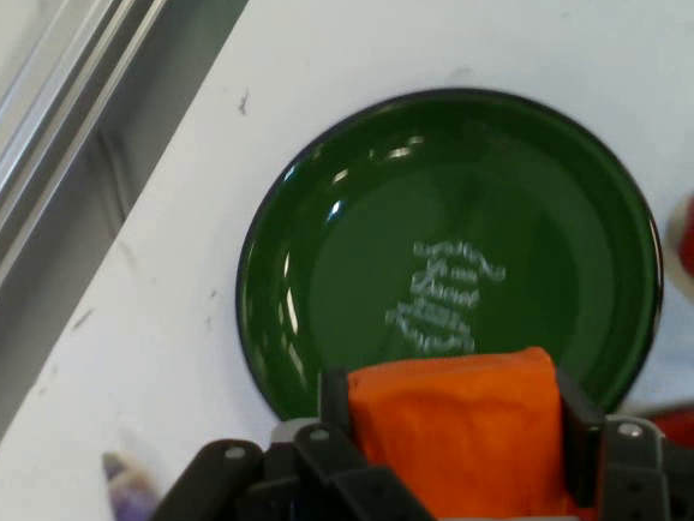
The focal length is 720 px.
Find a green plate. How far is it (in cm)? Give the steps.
Pixel: (455, 243)
Endpoints: (240, 257), (658, 246)
Span in the image = √((658 - 240)² + (257 - 246)²) = 418 px
True span ≈ 22.2 cm
Distance from the camera = focal length · true span / span in the image = 720 · 22.2 / 418 = 38.2 cm
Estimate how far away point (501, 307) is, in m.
0.40
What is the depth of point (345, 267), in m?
0.44
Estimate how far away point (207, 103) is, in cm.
50.7
